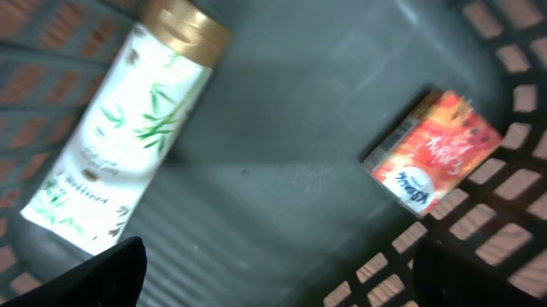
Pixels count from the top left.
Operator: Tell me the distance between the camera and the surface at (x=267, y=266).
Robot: 247mm from the camera.
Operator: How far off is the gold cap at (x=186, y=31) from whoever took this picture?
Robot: Close to 154mm.
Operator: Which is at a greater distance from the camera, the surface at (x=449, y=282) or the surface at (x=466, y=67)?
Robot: My answer is the surface at (x=466, y=67).
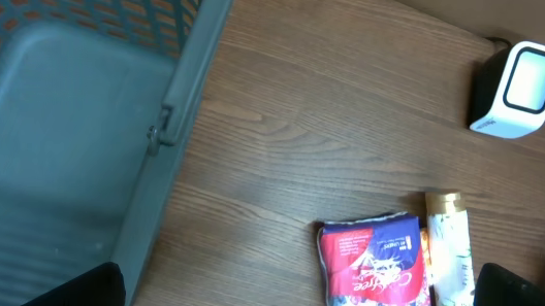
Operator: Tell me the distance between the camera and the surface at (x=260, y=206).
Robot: 458mm from the camera.
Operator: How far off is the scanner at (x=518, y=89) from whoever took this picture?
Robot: Close to 450mm.
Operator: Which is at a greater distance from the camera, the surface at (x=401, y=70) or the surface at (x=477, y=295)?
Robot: My answer is the surface at (x=401, y=70).
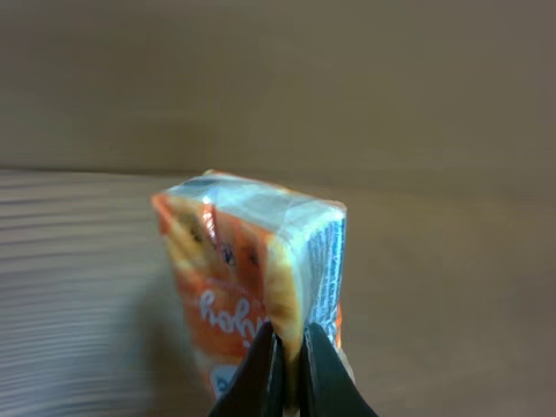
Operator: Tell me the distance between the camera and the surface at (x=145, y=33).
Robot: 188mm from the camera.
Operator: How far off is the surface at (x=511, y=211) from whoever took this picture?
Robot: Close to 357mm.
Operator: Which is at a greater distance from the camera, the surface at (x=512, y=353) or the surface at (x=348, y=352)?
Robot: My answer is the surface at (x=512, y=353).
